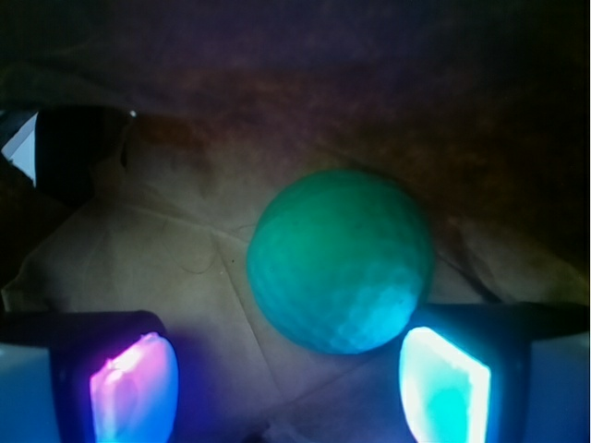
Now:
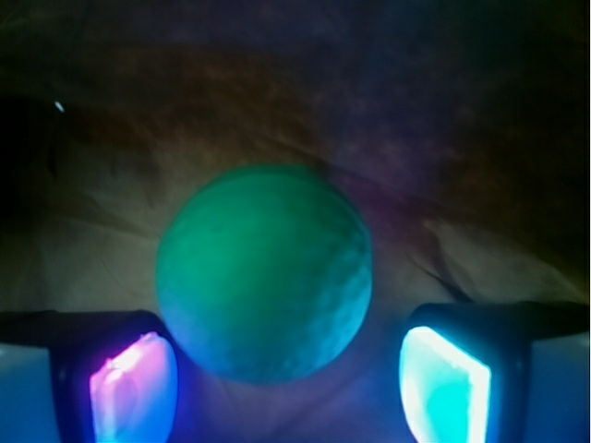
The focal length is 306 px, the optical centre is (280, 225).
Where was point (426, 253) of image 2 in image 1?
[449, 247]
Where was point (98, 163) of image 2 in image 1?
[161, 159]
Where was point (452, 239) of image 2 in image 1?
[474, 235]
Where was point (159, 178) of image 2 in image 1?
[211, 173]
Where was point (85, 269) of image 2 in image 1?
[147, 249]
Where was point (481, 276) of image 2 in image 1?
[501, 270]
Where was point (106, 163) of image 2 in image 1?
[168, 160]
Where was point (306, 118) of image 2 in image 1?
[342, 123]
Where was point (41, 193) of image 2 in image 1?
[111, 183]
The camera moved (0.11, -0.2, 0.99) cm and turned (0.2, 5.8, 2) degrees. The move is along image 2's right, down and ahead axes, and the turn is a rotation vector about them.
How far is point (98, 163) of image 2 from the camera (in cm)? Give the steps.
In image 1: (161, 159)
Lens distortion: too large to triangulate
Depth: about 7.2 cm
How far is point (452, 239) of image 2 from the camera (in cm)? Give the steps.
In image 1: (474, 235)
Lens distortion: too large to triangulate
Depth: about 7.1 cm
